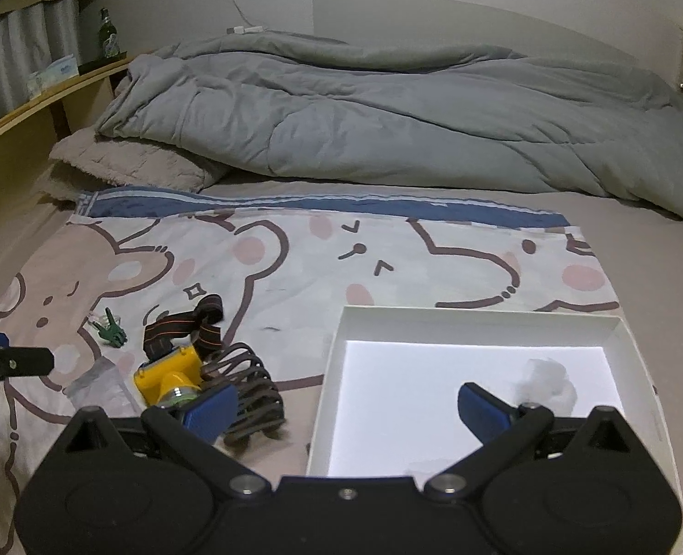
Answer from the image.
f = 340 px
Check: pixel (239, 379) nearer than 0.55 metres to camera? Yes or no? yes
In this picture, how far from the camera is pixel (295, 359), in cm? Estimated at 34.4 centimetres.
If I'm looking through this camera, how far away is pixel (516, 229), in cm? It's roughly 47.0 centimetres from the lens.
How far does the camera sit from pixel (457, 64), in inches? Its depth is about 31.1 inches.
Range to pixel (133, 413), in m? The camera is 0.275 metres from pixel (133, 413).
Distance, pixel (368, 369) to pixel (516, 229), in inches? About 12.7 inches apart.
